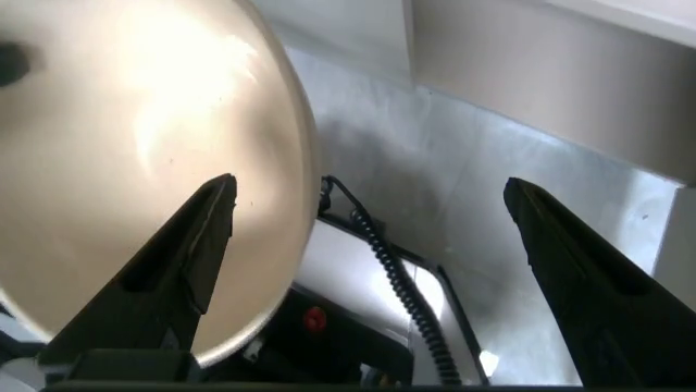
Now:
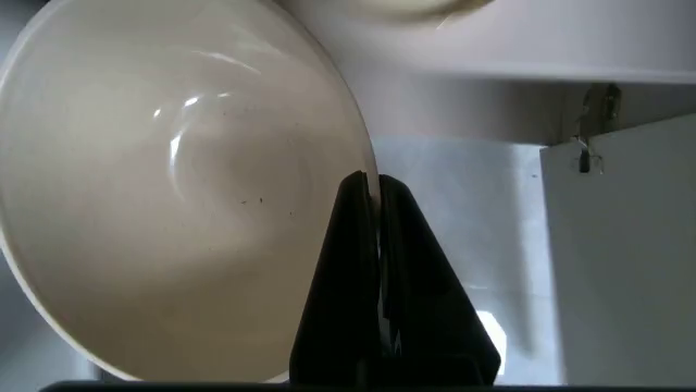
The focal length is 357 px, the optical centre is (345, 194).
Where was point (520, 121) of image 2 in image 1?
[671, 150]
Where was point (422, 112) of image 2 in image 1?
[569, 110]
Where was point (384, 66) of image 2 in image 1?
[547, 53]
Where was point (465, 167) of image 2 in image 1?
[577, 182]
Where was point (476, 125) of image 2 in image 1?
[622, 140]
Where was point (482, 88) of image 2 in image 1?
[643, 105]
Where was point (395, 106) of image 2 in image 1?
[544, 95]
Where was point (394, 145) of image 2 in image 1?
[512, 137]
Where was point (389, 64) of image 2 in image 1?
[554, 53]
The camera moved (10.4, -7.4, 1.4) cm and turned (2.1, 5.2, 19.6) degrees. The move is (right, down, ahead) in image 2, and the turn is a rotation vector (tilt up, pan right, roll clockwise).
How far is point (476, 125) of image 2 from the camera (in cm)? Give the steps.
Match in image 1: (622, 140)
Lens distortion: small
With the camera's turn undone = (622, 140) rotated by (-2.1, -5.2, -19.6) degrees = (543, 78)
Parallax in x = 543 - 476 = 67 px
Pixels from centre = 543 - 345 = 198 px
Depth = (focal length * move right - pixels from centre * move ahead) / parallax = (357 * 10.4 - 198 * 1.4) / 67 = (3712.8 - 277.2) / 67 = 3435.6 / 67 = 51.3 cm
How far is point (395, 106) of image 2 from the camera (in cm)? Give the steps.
Match in image 1: (544, 95)
Lens distortion: small
With the camera's turn undone = (544, 95) rotated by (-2.1, -5.2, -19.6) degrees = (463, 60)
Parallax in x = 463 - 395 = 68 px
Pixels from centre = 463 - 345 = 118 px
Depth = (focal length * move right - pixels from centre * move ahead) / parallax = (357 * 10.4 - 118 * 1.4) / 68 = (3712.8 - 165.2) / 68 = 3547.6 / 68 = 52.2 cm
